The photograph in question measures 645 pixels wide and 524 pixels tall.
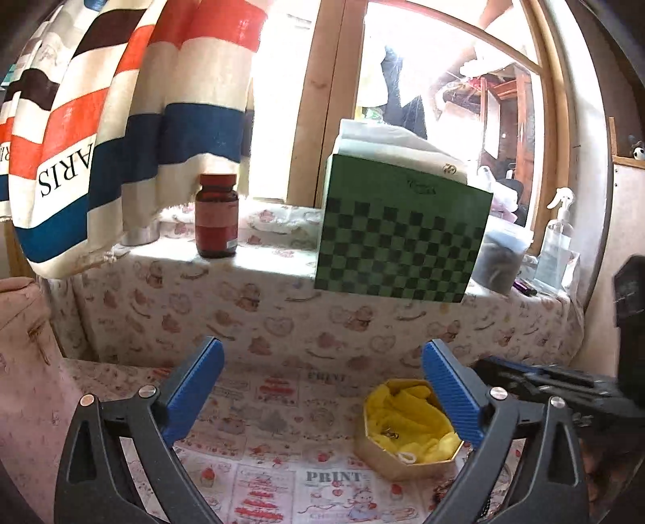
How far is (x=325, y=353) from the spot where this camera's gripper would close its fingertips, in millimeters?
193

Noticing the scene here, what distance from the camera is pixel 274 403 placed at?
0.26m

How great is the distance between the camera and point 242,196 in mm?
313

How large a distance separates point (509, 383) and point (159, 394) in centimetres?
19.8

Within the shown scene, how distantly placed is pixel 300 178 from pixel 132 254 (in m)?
0.28

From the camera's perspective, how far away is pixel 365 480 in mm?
171

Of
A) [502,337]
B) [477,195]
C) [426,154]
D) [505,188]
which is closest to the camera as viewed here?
[477,195]

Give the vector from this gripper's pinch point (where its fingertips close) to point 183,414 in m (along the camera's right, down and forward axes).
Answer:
(-0.047, 0.015, -0.066)

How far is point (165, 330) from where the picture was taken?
0.30 m

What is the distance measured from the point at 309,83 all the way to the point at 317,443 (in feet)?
1.67

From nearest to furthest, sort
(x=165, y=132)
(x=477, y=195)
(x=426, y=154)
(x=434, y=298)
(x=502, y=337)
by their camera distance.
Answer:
(x=165, y=132) < (x=477, y=195) < (x=426, y=154) < (x=434, y=298) < (x=502, y=337)

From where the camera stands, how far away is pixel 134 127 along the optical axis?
15.1 centimetres

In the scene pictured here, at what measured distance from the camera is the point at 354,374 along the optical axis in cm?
32.2

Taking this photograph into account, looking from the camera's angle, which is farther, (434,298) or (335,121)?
(335,121)

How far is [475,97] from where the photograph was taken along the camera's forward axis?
78.9 centimetres

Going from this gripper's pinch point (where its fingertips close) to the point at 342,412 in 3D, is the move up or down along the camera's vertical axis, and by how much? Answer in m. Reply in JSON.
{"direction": "down", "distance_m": 0.135}

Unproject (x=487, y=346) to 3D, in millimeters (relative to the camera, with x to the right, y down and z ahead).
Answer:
(266, 123, 316)

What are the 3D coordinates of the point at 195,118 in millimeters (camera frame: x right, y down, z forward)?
(-123, -148, 188)

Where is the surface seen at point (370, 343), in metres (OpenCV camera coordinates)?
(0.064, 0.094, 0.303)

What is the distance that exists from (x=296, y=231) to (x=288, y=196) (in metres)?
0.08

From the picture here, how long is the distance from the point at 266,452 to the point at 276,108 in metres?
0.52

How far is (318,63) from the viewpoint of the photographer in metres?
0.32

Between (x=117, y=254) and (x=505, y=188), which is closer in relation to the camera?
(x=117, y=254)

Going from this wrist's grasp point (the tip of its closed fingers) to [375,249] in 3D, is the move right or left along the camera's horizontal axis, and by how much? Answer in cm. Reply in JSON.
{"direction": "right", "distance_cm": 5.3}

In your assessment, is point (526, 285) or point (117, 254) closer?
point (117, 254)

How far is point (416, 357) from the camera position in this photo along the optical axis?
317 millimetres

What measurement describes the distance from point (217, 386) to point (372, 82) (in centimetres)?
73.3
